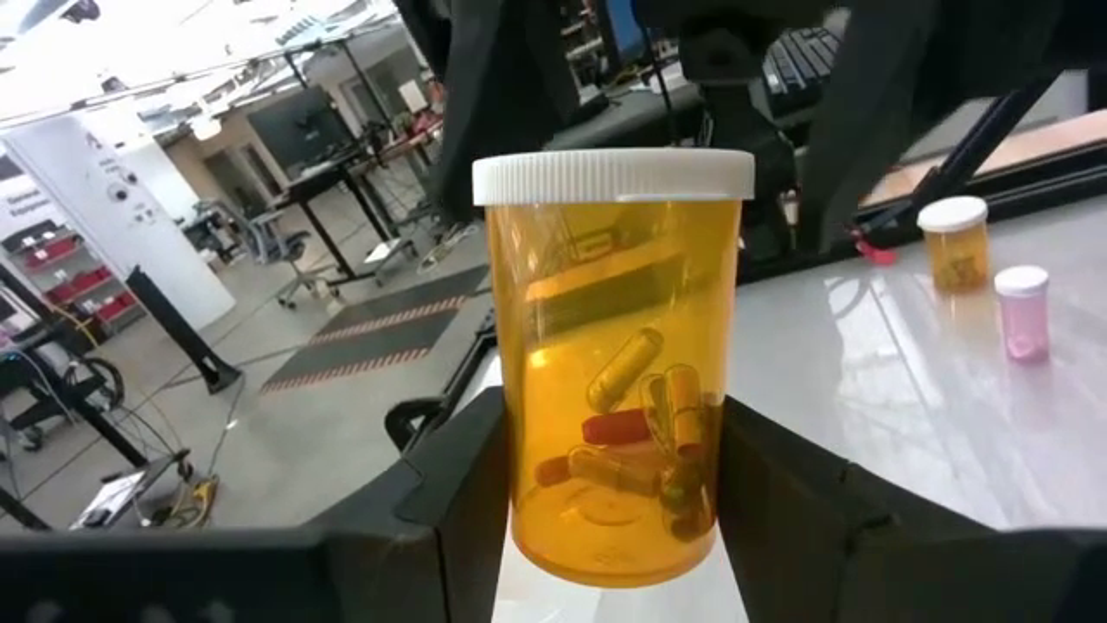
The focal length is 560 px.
Accounting for perspective, the smaller of the white cap at (590, 175) and the pink bottle is the white cap.
Pushing the pink bottle to the white cap at (590, 175) moves it, in depth from the camera, closer
Which way the white cap at (590, 175) moves to reach the pink bottle, left or right in the image: right.
